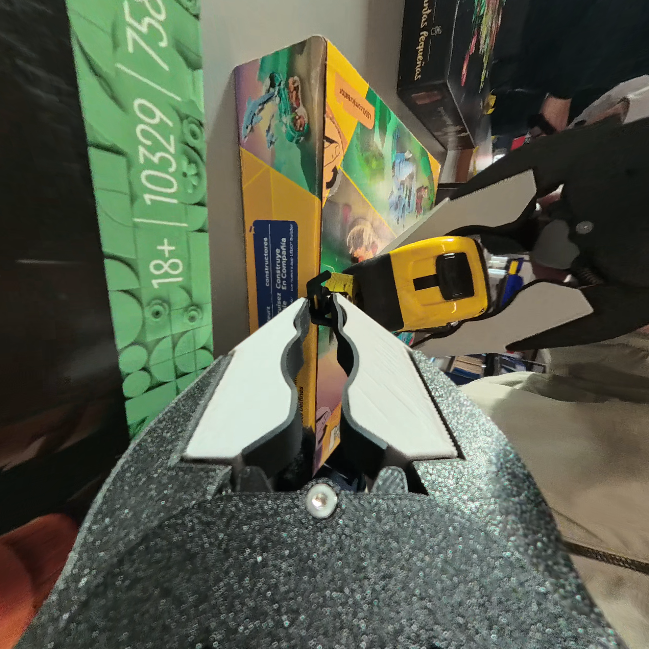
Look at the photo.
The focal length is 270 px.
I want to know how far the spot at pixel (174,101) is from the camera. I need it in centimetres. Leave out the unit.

7.4

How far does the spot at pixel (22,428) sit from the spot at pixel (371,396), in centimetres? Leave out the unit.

8.2

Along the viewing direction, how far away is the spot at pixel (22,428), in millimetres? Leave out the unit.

60

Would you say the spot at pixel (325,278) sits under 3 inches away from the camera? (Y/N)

N

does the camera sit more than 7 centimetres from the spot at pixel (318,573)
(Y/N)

N

